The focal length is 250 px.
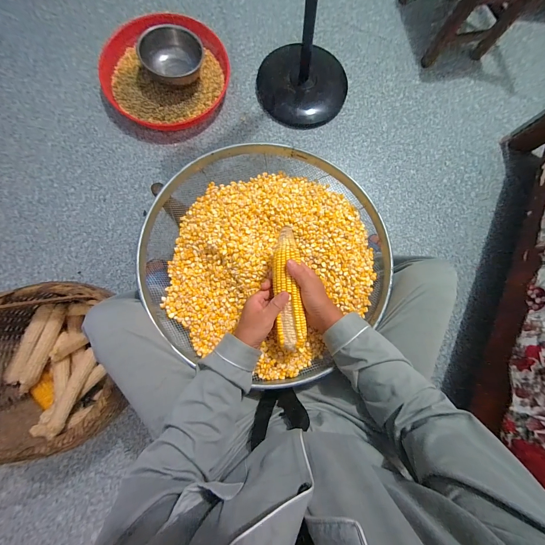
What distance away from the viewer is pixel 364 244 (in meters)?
0.557

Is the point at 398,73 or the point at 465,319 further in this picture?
the point at 398,73

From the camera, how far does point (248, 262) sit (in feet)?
1.661

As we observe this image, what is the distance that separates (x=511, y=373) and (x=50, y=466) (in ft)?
4.445

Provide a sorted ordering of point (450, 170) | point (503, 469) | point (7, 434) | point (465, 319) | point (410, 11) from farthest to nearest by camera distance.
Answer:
point (410, 11), point (450, 170), point (465, 319), point (7, 434), point (503, 469)

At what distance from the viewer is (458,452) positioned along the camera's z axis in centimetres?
28.1

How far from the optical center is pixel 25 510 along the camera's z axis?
2.406 feet

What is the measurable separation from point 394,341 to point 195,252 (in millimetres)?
433

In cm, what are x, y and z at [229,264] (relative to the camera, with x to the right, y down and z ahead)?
(-8.8, -1.4, 51.6)

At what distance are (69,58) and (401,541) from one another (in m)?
1.613

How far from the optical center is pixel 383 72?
105.7 cm

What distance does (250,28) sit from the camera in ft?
3.544

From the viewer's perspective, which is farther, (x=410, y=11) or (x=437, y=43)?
(x=410, y=11)

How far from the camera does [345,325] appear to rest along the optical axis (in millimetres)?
421

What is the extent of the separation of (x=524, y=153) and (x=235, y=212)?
1.142 metres

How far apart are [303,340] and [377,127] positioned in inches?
38.83

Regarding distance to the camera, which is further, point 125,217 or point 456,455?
point 125,217

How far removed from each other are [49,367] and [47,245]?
0.447 metres

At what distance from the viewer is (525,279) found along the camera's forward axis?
71.8 centimetres

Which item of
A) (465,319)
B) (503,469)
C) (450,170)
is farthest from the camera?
(450,170)

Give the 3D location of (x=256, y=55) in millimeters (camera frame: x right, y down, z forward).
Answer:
(-67, -879, 1054)

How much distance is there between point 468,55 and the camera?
105.9 centimetres

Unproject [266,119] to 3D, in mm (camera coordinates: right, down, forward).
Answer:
(-24, -602, 1020)
